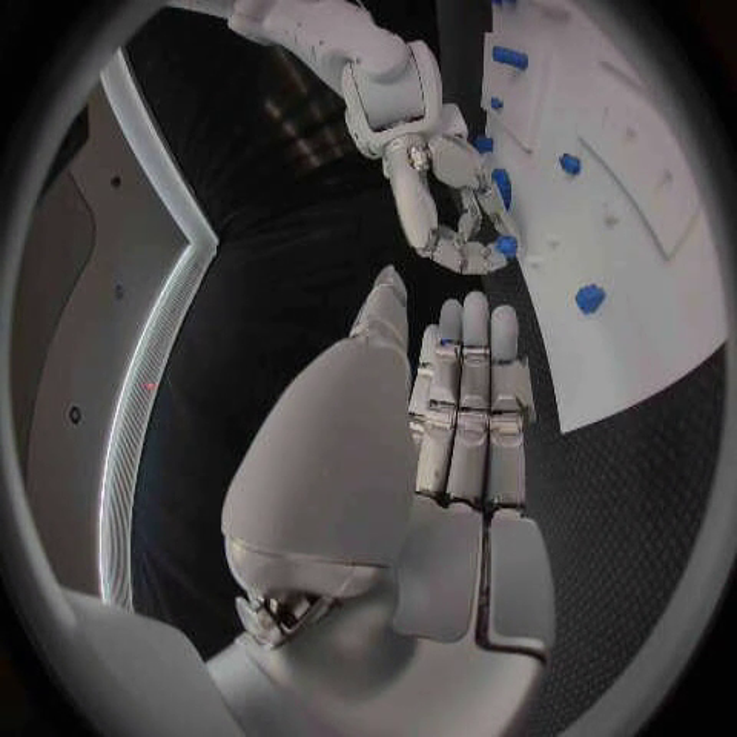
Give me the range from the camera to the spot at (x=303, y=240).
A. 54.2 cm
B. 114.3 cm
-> B
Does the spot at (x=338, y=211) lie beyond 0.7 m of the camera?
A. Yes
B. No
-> A
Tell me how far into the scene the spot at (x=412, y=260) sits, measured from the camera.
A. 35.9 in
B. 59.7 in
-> A
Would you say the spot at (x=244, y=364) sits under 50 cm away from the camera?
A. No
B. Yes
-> A
